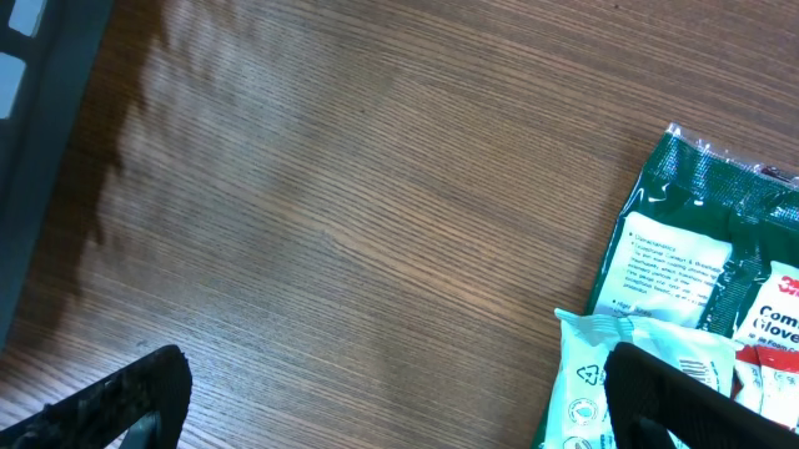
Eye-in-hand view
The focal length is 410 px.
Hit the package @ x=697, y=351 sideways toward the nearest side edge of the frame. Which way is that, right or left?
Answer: right
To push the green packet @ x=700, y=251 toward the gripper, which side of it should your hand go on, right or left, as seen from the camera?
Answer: right
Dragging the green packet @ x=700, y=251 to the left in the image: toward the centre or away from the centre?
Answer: toward the centre
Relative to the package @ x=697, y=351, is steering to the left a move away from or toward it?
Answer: away from
